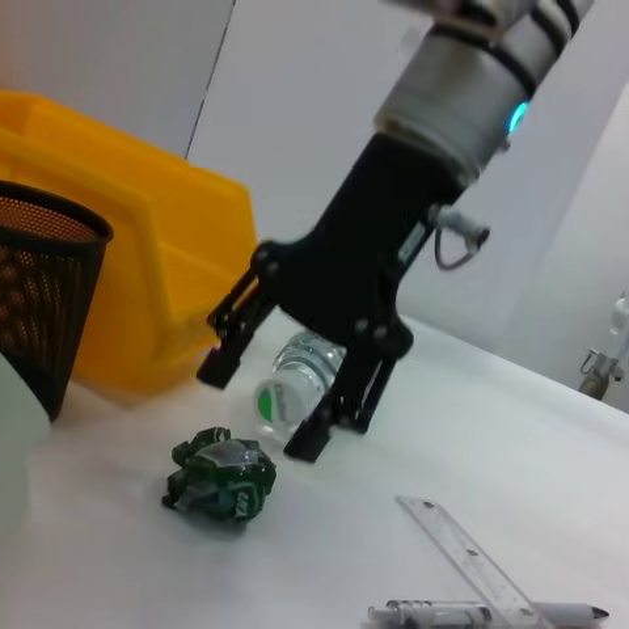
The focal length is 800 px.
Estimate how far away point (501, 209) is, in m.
0.82
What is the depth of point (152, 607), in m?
0.32
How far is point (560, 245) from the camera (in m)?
2.37
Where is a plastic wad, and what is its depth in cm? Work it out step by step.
Position in the image: (220, 477)
Endpoints: (174, 462), (272, 488)
Apparent size = sqrt((272 - 174)**2 + (488 - 462)**2) = 101 px
Physical size ~ 5.1 cm
Distance from the camera = focal length * physical size / apparent size = 800 * 5.1 / 101 = 40.4 cm
